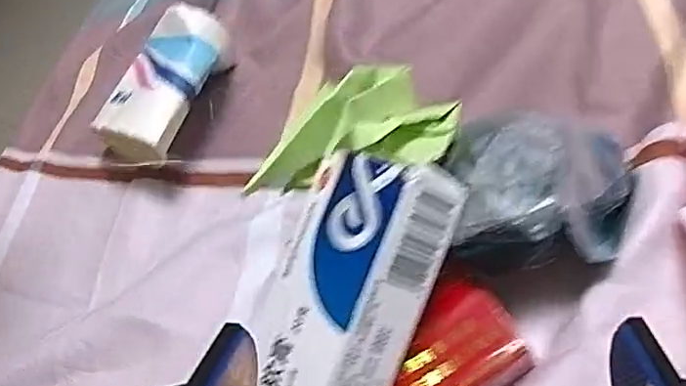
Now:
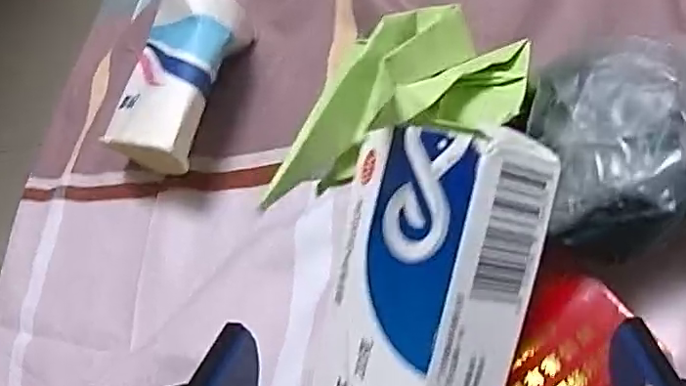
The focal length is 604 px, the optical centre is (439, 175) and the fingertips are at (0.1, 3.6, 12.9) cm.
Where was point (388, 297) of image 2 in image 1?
[325, 274]
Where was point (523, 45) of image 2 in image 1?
[454, 106]
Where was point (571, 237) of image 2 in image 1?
[465, 250]
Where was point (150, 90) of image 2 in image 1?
[142, 91]
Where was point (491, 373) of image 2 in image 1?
[395, 342]
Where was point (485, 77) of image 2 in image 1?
[421, 127]
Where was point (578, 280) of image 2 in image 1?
[469, 283]
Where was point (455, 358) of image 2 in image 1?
[369, 325]
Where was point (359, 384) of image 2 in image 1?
[293, 338]
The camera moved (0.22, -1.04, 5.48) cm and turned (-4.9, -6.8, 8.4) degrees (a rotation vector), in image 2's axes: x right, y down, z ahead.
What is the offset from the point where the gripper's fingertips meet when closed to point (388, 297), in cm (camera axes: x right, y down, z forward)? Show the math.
In image 1: (325, 274)
Lens distortion: small
Corrected for the turn = (325, 274) rotated by (4.9, 6.8, -8.4) degrees = (410, 231)
Parallax in y = 231 - 297 = -66 px
Pixels from centre = 231 - 175 = 56 px
Depth = (focal length * move down - pixels from centre * move ahead) / parallax = (604 * (-1.04) - 56 * 5.48) / (-66) = (-628.16 - 306.88) / (-66) = -935.04 / (-66) = 14.2 cm
Right of the camera = (x - centre x) * depth / focal length = (388 - 439) * 14.2 / 604 = -1.2 cm
Down from the camera = (y - centre y) * depth / focal length = (297 - 175) * 14.2 / 604 = 2.9 cm
From the fingertips = (right, down, depth) - fingertips = (-1.2, 2.9, 14.2) - (0.1, 3.6, 12.9) = (-1.3, -0.7, 1.3) cm
Between the fingers? maybe
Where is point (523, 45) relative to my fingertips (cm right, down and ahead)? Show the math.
In image 1: (454, 106)
Lens distortion: too large to triangulate
Depth by eye: about 18.2 cm
Right of the camera = (x - centre x) * depth / focal length = (523 - 439) * 18.2 / 604 = 2.5 cm
Down from the camera = (y - centre y) * depth / focal length = (45 - 175) * 18.2 / 604 = -3.9 cm
From the fingertips = (right, down, depth) - fingertips = (2.5, -3.9, 18.2) - (0.1, 3.6, 12.9) = (2.4, -7.5, 5.3) cm
Between the fingers? no
